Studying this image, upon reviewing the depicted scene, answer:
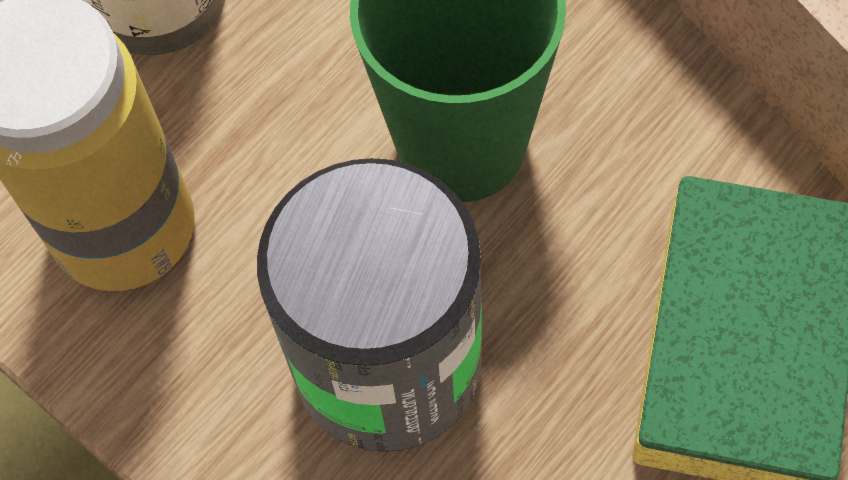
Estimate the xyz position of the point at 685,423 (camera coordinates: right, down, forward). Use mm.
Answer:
(95, 67, 528)

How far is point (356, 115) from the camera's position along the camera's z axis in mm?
620

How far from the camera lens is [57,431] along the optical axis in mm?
1229

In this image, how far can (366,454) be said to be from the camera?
0.559 metres

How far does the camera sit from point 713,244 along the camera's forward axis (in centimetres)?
55.6

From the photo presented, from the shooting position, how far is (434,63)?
599mm

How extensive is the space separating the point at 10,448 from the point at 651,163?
790 millimetres

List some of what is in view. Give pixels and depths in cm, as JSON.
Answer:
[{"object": "can", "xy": [375, 301], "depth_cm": 46.6}, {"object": "cup", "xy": [460, 63], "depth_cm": 60.2}]

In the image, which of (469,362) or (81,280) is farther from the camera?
(81,280)

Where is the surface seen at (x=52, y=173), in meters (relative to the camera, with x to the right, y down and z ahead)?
(-0.125, -0.022, 0.488)

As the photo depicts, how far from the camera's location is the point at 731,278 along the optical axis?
550mm

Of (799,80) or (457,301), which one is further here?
(799,80)

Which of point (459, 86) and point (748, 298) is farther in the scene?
point (459, 86)

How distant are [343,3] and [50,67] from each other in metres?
0.194

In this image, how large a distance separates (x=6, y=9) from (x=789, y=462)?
31.6cm

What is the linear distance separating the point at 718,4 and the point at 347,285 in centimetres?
22.9

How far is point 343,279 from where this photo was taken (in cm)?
47.0

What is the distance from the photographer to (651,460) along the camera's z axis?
0.543 m
